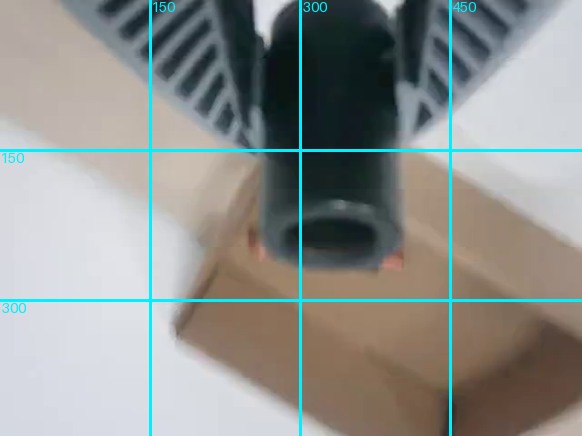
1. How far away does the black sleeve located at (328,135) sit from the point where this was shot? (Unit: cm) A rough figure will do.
11 cm
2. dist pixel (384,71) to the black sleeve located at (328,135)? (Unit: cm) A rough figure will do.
3 cm
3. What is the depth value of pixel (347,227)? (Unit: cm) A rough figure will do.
12 cm
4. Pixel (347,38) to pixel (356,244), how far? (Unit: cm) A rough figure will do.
6 cm
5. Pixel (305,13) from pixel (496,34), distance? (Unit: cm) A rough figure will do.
6 cm
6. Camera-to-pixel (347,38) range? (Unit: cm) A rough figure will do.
11 cm
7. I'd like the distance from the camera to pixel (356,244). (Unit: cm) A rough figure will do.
12 cm
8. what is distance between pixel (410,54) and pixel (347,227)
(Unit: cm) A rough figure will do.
5 cm
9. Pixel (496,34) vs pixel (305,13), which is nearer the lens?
pixel (496,34)
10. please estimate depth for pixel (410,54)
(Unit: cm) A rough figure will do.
10 cm
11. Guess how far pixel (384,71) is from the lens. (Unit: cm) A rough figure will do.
12 cm
